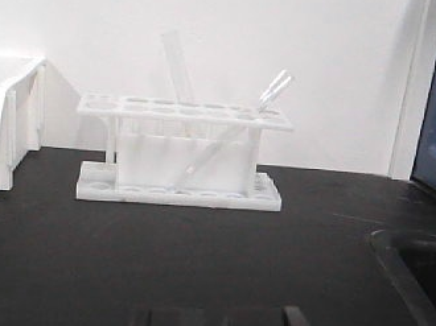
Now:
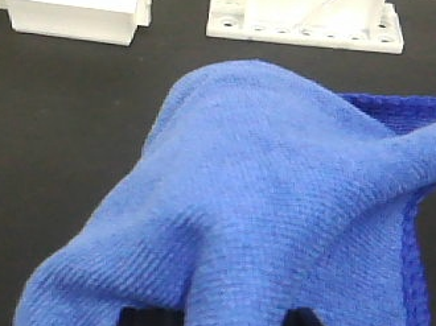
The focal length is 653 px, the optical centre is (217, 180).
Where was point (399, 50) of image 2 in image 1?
[278, 208]
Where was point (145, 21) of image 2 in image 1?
[6, 186]
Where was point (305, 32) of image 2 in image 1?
[181, 193]
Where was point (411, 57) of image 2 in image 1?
[290, 214]
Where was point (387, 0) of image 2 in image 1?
[260, 169]
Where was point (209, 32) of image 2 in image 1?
[79, 195]
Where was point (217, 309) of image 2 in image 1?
out of view
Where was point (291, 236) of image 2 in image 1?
out of view
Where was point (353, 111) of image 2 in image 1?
moved
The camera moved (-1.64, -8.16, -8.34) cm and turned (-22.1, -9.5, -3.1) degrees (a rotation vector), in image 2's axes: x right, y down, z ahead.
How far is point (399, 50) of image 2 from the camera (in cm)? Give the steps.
Match in image 1: (278, 208)
Lens distortion: small
With the camera's turn undone = (278, 208) rotated by (22.1, 9.5, 3.1) degrees = (404, -50)
Shift in y = -50 − 50 = -100 px
Pixels from centre = -50 − 180 = -230 px
Depth = (focal length × move down − pixels from centre × move ahead) / shift = (653 × (-8.16) − (-230) × (-8.34)) / (-100) = (-5328.48 − 1918.2) / (-100) = -7246.68 / (-100) = 72.5 cm
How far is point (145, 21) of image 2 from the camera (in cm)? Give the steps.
Match in image 1: (6, 186)
Lens distortion: small
With the camera's turn undone = (6, 186) rotated by (22.1, 9.5, 3.1) degrees = (117, -83)
Shift in y = -83 − 21 = -104 px
Pixels from centre = -83 − 180 = -263 px
Depth = (focal length × move down − pixels from centre × move ahead) / shift = (653 × (-8.16) − (-263) × (-8.34)) / (-104) = (-5328.48 − 2193.42) / (-104) = -7521.9 / (-104) = 72.3 cm
